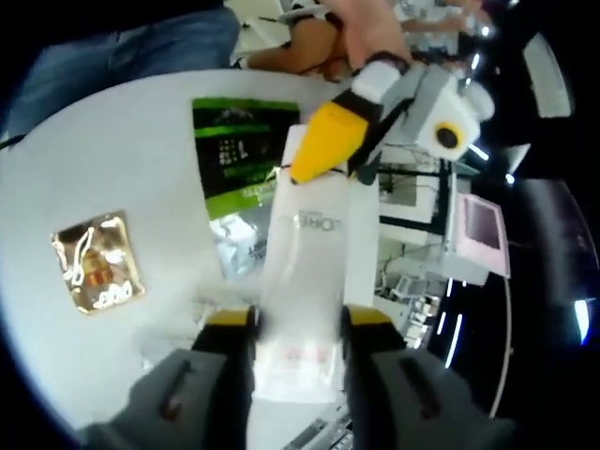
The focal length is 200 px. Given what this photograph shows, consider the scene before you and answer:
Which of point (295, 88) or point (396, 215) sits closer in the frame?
point (295, 88)

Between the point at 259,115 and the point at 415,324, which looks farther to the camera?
the point at 415,324

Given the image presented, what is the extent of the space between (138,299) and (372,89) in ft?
0.690

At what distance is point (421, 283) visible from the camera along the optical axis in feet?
8.673

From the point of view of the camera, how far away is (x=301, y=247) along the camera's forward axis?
0.104m

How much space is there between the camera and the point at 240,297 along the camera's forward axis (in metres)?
0.176

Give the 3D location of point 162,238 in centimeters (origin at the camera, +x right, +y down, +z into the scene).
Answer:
(-9.7, 1.2, 11.5)

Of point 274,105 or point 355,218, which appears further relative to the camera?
point 355,218

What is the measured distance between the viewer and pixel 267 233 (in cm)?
18.6

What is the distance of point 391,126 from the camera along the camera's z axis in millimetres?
141

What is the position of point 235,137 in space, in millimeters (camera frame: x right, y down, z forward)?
(-50, -68, 142)

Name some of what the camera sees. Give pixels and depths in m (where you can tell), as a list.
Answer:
- tube (305, 281): 0.103 m
- gold sachet (94, 262)
- green packet (234, 155): 0.145 m

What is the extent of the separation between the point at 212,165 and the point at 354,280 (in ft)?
1.167

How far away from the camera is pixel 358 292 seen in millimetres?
428

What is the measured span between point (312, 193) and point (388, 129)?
10.3cm

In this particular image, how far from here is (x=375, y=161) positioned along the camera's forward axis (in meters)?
0.307

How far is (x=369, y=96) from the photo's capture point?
0.299ft

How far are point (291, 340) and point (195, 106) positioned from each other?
0.166 m
